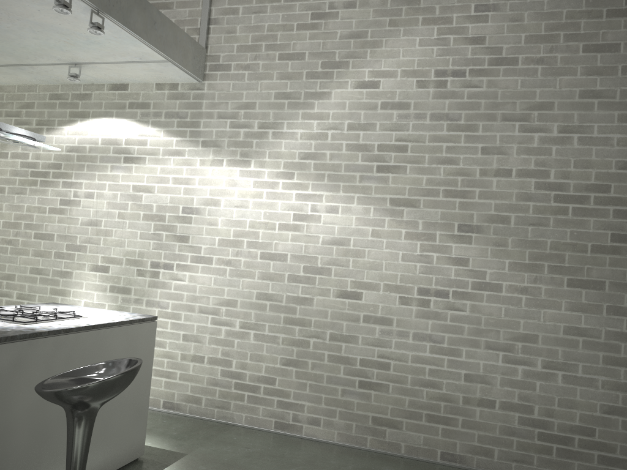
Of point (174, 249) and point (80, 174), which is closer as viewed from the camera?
point (174, 249)

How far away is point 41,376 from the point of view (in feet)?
9.22

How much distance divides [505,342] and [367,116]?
2090 mm

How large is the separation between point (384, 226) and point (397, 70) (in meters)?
1.29

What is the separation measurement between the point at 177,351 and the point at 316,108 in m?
2.47

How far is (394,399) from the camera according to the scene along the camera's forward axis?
14.0 feet

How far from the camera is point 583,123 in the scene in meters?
4.02

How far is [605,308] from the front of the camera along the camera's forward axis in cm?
389

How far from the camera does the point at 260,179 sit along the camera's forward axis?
473 cm

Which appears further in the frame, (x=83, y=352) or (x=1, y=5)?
(x=1, y=5)

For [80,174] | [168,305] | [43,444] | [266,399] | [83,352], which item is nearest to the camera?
[43,444]

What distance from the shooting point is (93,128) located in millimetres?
5277

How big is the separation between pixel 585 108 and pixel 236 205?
9.47 ft

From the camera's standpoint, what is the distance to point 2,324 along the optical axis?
2.89 m

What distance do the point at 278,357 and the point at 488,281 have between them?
181cm

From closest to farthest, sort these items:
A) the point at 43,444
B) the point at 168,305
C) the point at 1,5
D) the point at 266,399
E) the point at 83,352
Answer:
the point at 43,444 < the point at 83,352 < the point at 1,5 < the point at 266,399 < the point at 168,305

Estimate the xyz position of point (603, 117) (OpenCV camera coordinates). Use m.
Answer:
(2.13, -0.86, 3.98)

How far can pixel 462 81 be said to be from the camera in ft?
14.1

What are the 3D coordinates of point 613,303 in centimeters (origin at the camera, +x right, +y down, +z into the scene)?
(215, 49, 388)

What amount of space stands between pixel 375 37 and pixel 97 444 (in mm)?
3656

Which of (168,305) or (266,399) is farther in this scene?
(168,305)

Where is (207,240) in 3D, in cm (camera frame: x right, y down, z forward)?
(-94, 5, 484)

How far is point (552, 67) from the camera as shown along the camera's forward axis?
4.11m
